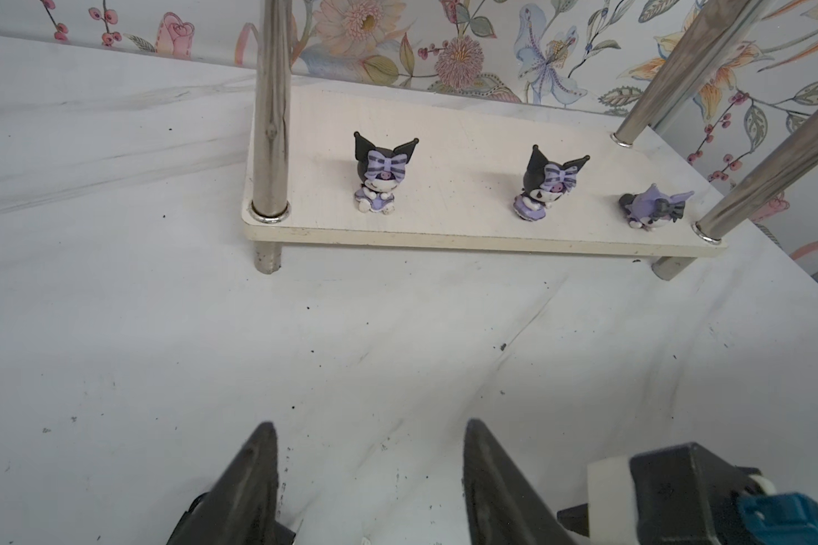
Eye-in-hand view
To reach the purple figurine at (549, 180), the hand has to go right.
Along the gripper's pointing direction, the purple figurine at (549, 180) lies ahead of the fingertips by 23cm.
